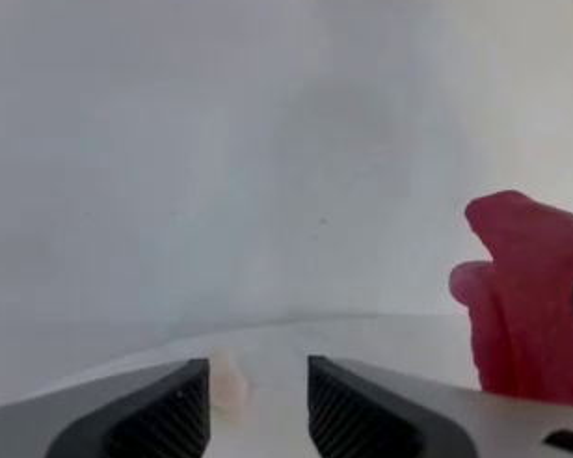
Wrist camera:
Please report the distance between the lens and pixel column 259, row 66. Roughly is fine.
0.32 meters.
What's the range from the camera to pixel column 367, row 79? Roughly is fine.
0.36 meters.
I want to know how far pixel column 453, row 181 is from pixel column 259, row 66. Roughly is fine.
0.35 meters.
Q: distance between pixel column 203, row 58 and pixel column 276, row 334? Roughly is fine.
0.39 meters.
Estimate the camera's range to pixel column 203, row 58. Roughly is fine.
0.31 meters.
